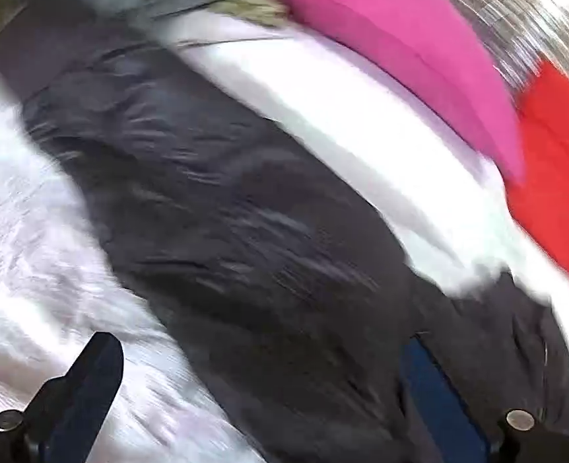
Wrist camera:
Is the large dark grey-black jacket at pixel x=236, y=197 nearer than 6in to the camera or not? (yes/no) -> No.
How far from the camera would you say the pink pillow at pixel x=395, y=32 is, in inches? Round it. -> 16in.
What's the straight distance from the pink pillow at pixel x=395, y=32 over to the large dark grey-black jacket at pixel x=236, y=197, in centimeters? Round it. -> 29cm.
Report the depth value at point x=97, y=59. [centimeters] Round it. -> 29cm.
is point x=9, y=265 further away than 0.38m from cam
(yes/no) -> No.
